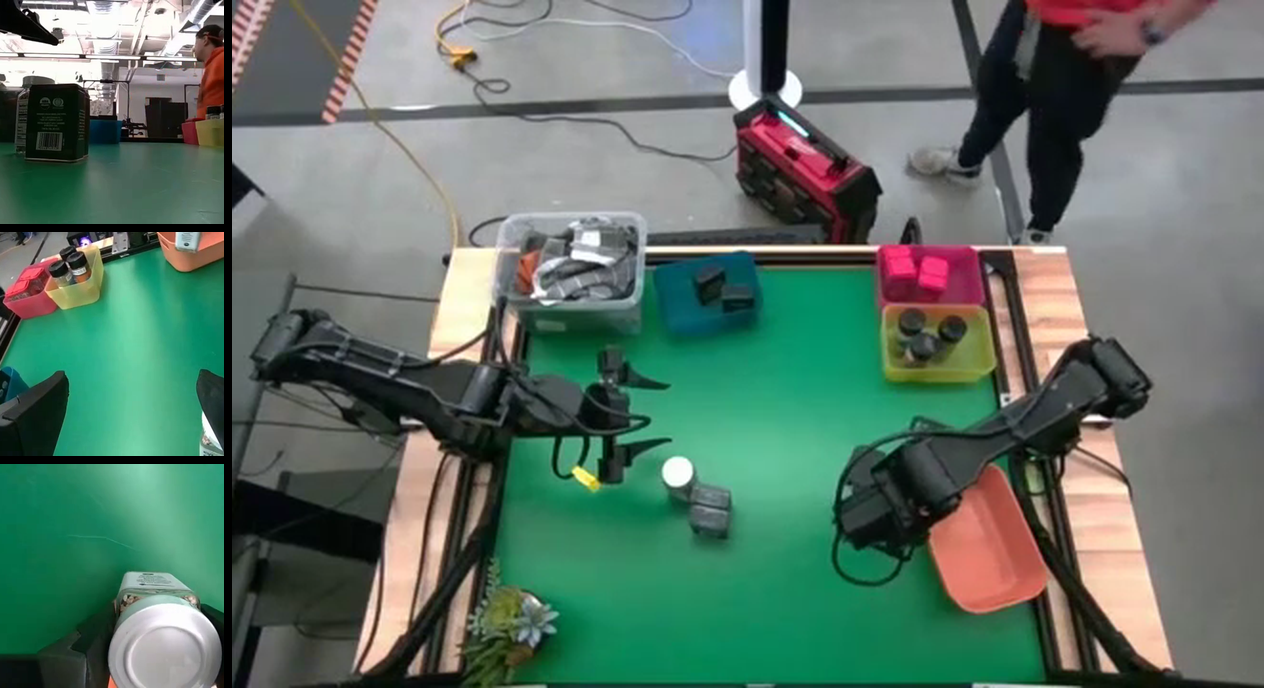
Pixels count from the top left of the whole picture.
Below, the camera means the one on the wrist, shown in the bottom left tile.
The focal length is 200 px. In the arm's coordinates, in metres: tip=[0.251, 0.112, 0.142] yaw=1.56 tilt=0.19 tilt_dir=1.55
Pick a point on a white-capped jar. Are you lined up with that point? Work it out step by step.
White-capped jar: at (162, 644)
Going straight down, the gripper lands at: (158, 611)
Offset right in the picture ≈ -0.009 m
Offset up in the picture ≈ 0.008 m (measured parallel to the ground, though from here the point appears below the landing spot)
Picture right, in the arm's axes = (cos(yaw), sin(yaw)) = (cos(1.56), sin(1.56)) = (0.011, 1.000)
Picture up, in the arm's axes = (-sin(yaw), cos(yaw)) = (-1.000, 0.011)
Move = offset right × picture right + offset up × picture up = -0.009 × (0.011, 1.000) + 0.008 × (-1.000, 0.011) = (-0.008, -0.009) m
New position = tip + move = (0.251, 0.112) + (-0.008, -0.009) = (0.243, 0.103) m
Distance to move = √((-0.008)² + (-0.009)²) = 0.012 m
Lined up (within 0.02 m)? 0.012 < 0.02, so yes
